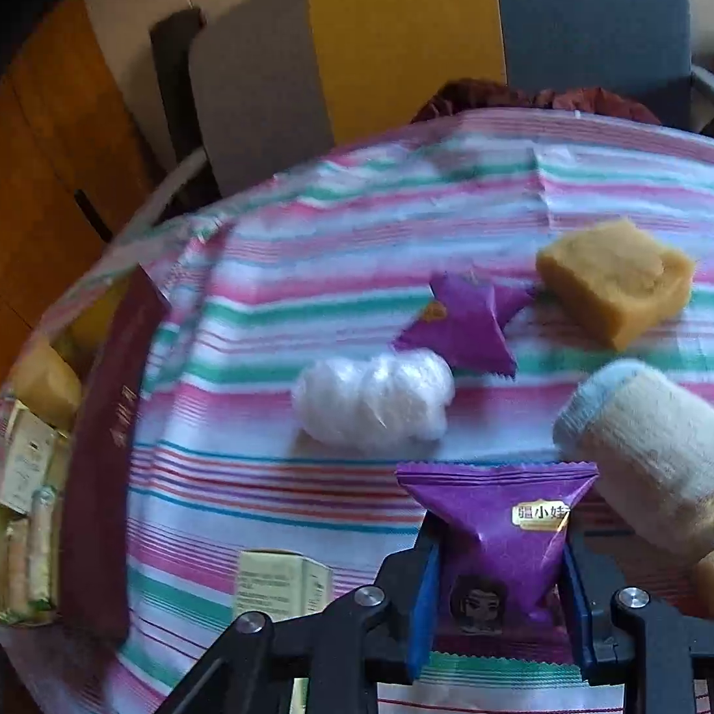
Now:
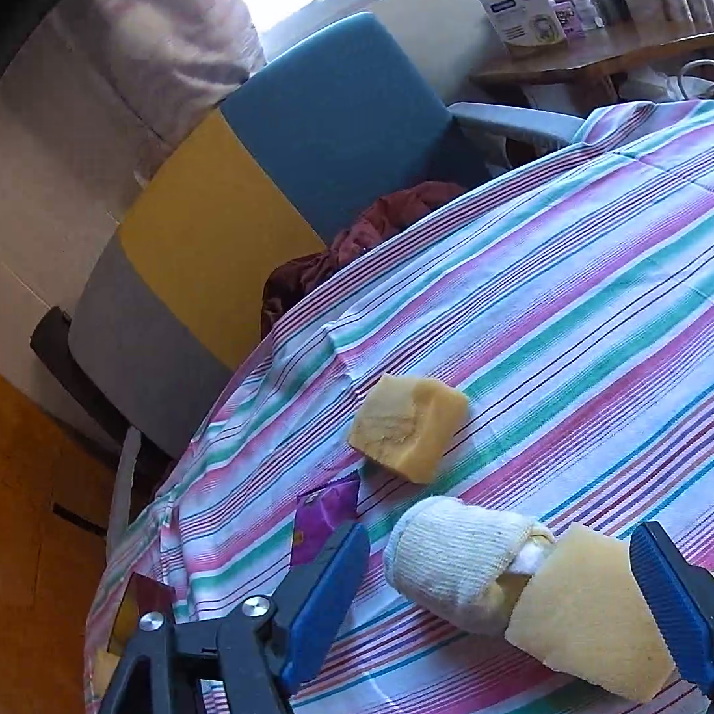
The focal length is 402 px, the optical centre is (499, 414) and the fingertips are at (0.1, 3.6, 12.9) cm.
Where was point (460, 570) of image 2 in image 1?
[700, 460]
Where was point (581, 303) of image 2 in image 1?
out of view
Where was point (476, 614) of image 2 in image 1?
[695, 518]
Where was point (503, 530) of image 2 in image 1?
out of view
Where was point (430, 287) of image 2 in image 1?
[663, 186]
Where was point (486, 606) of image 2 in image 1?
[710, 514]
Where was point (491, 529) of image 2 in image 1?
out of view
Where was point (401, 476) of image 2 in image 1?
[594, 325]
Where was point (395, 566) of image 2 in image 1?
[600, 415]
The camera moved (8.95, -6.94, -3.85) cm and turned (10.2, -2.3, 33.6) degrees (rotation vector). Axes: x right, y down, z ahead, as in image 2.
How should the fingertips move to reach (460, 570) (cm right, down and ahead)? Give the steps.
Same point in image 1: (700, 460)
Lens distortion: large, but it mostly cancels out here
Without the rotation = (700, 460) rotated by (-10.2, 2.3, -33.6) degrees = (734, 403)
Disparity in x = 734 - 460 = 274 px
Pixels from centre = 734 - 499 = 235 px
Depth = (focal length · move right - pixels from centre · move ahead) / disparity = (402 · 8.95 - 235 · (-3.85)) / 274 = (3597.9 - (-904.75)) / 274 = 4502.65 / 274 = 16.4 cm
Right of the camera ≈ -1.7 cm
Down from the camera ≈ 6.7 cm
Offset = (right, down, depth) - fingertips = (-1.7, 6.7, 16.4) - (0.1, 3.6, 12.9) = (-1.8, 3.1, 3.5) cm
Would closing now pinch that exact spot? no
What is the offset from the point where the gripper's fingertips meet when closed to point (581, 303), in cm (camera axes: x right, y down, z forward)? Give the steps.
Same point in image 1: out of view, so can't triangulate
Depth ≈ 25.4 cm
Right of the camera ≈ 5.5 cm
Down from the camera ≈ -7.4 cm
Offset = (right, down, depth) - fingertips = (5.5, -7.4, 25.4) - (0.1, 3.6, 12.9) = (5.4, -11.0, 12.5) cm
Would closing now pinch that exact spot? no
